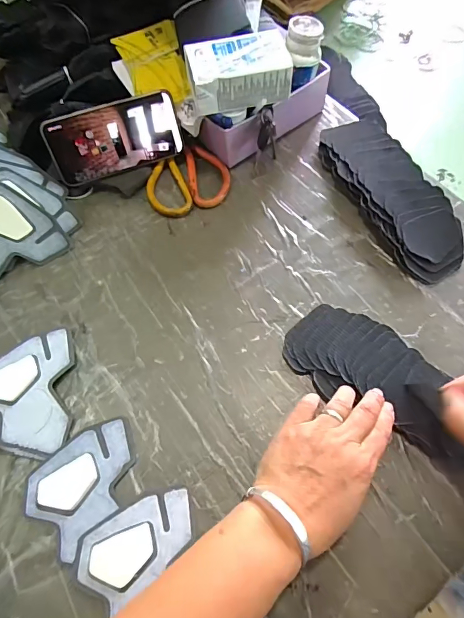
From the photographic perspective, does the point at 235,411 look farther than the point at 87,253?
No

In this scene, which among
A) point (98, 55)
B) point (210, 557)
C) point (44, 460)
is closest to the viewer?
point (210, 557)

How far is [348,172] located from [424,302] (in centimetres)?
17.4

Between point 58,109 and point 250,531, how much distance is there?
0.496 m

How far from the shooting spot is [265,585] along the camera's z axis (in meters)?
0.252

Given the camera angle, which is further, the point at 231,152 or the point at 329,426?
the point at 231,152

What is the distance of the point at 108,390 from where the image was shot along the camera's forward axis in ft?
1.332

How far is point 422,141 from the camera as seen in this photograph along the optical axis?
22.94 inches

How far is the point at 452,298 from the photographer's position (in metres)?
0.424

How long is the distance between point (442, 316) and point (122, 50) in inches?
20.34

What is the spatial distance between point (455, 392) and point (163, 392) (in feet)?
0.859

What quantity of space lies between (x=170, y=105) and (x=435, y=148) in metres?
0.378

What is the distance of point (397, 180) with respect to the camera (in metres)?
0.450

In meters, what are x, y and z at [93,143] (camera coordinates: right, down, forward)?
(-0.167, -0.200, 0.484)

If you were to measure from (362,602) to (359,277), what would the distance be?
0.297 m

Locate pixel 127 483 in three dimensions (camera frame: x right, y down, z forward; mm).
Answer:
(-94, 158, 361)

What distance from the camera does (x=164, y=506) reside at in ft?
1.148

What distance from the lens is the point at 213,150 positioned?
0.508 m

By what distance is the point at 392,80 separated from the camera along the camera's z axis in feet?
2.052

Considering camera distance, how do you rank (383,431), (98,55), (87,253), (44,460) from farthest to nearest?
(98,55), (87,253), (44,460), (383,431)

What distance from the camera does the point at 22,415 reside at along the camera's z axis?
39.2 centimetres

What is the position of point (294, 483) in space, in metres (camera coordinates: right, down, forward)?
(0.045, 0.126, 0.287)

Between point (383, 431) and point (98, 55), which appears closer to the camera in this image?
point (383, 431)
